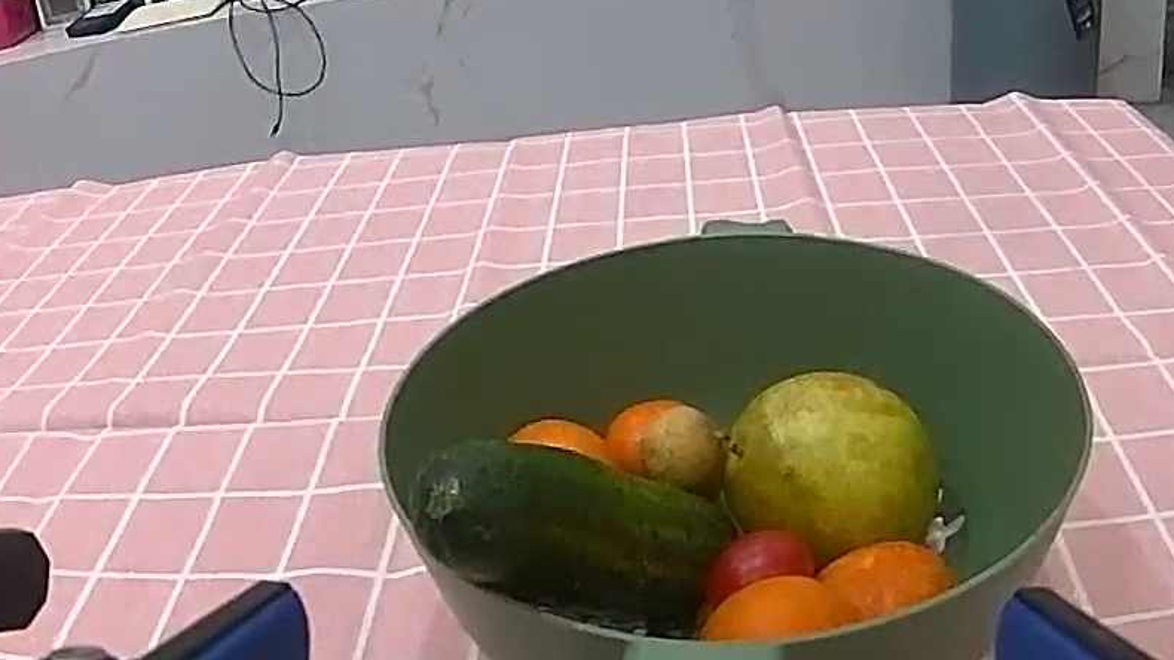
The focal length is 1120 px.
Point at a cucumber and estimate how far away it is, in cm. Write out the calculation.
Pixel: (568, 534)
Endpoints: (541, 606), (591, 459)
Size in pixels = sqrt((591 - 541)**2 + (606 - 459)**2) = 155 px
Actual size ~ 3.6 cm
Distance = focal length * actual size / size in pixels = 1120 * 3.6 / 155 = 26.0 cm
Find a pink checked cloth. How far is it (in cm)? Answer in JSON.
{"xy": [155, 372], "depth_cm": 50.4}
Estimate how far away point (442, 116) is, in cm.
188.7
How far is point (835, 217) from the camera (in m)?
0.592
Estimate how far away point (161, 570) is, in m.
0.379
